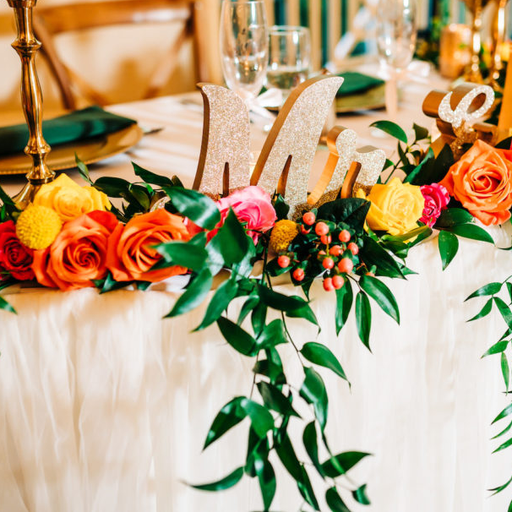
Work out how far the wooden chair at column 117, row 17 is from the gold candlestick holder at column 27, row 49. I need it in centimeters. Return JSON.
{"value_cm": 101.8}
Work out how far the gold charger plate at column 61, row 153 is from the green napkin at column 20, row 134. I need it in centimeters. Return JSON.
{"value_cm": 5.9}
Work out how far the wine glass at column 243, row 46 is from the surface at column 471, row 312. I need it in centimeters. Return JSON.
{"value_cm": 48.6}
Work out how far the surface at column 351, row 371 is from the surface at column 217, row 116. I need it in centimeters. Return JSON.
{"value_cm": 32.0}
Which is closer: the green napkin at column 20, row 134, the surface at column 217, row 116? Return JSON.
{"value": "surface at column 217, row 116"}
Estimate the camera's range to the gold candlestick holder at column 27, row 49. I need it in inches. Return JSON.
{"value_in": 46.2}
